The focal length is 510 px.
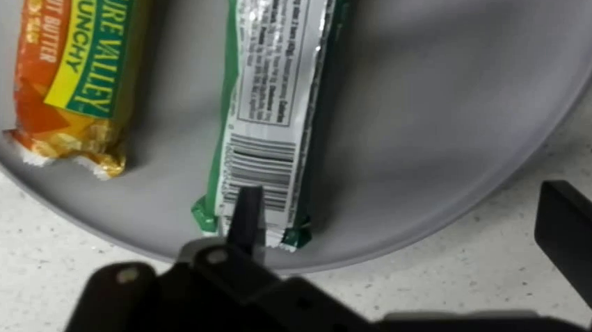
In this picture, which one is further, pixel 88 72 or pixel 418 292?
pixel 418 292

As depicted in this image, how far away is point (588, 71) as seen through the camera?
7.40 inches

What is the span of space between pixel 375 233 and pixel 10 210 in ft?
0.555

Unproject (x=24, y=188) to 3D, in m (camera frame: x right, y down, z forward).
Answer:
(-0.112, 0.009, 0.213)

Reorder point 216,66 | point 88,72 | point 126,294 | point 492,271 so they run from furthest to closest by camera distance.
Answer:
point 492,271
point 216,66
point 88,72
point 126,294

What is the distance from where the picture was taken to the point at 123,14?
17.0 cm

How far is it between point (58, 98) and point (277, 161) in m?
0.083

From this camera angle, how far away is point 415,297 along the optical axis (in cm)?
25.8

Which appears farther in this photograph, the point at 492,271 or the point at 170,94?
the point at 492,271

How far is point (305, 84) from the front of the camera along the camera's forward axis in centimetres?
17.8

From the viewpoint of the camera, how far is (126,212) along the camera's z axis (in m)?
0.228

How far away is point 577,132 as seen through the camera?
216 mm

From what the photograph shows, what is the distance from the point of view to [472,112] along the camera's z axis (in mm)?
208

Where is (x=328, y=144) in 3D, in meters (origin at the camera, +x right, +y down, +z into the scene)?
(0.014, -0.009, 0.217)

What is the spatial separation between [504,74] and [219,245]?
142 mm

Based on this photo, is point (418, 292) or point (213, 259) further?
point (418, 292)

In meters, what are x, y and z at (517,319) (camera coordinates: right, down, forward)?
(0.040, 0.028, 0.093)

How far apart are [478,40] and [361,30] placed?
0.153ft

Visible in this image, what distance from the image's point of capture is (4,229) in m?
0.244

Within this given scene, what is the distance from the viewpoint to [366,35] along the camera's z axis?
197 millimetres

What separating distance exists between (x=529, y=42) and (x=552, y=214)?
0.263ft

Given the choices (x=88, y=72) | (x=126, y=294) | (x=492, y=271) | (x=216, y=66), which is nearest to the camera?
(x=126, y=294)

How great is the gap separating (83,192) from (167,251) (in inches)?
1.76
